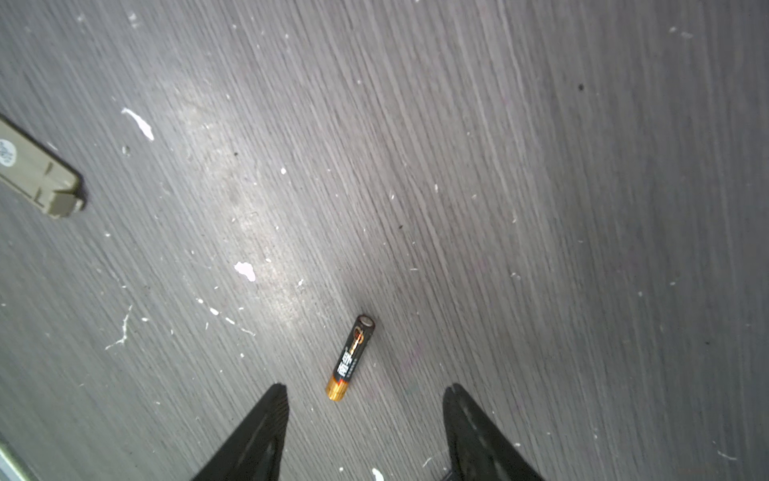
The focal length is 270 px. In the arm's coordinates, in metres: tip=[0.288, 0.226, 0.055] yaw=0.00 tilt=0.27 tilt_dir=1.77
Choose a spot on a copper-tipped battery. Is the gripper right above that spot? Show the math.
Copper-tipped battery: pixel (361, 331)
Where the gripper would land: (368, 341)
Offset right in the picture ~ -0.003 m
Offset up in the picture ~ 0.004 m
Picture right, in the arm's axes = (cos(yaw), sin(yaw)) = (cos(0.00), sin(0.00)) = (1.000, 0.000)
Picture up, in the arm's axes = (-sin(yaw), cos(yaw)) = (0.000, 1.000)
Move = offset right * picture right + offset up * picture up = -0.003 * (1.000, 0.000) + 0.004 * (0.000, 1.000) = (-0.003, 0.004) m
Goal = tip + move = (0.288, 0.226) + (-0.003, 0.004) = (0.285, 0.230) m
Length of the move = sqrt((-0.003)**2 + 0.004**2) = 0.005 m
Lined up (within 0.02 m)? 0.005 < 0.02, so yes
